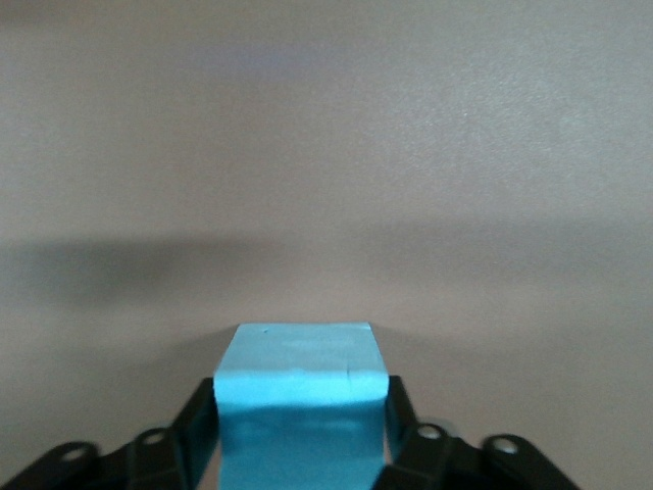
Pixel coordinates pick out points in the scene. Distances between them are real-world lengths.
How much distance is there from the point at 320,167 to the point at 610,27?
0.471 feet

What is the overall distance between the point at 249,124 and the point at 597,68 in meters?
0.159

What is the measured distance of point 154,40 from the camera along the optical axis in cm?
17.0

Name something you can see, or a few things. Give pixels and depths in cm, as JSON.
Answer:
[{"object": "light blue block", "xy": [300, 393], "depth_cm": 13.5}]

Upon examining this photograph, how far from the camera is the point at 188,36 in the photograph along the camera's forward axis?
0.170 metres

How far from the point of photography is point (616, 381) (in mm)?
197

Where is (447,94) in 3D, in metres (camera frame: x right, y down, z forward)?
(0.053, -0.068, 0.177)

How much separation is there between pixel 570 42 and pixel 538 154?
5.1 centimetres

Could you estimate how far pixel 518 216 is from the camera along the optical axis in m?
0.185

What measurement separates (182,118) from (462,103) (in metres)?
0.126

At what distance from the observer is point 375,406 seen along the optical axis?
138 mm

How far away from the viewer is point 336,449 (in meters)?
0.139

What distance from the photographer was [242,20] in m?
0.170

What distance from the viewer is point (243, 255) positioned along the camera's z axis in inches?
7.23

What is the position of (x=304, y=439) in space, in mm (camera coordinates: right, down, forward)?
(-9, 68, 138)
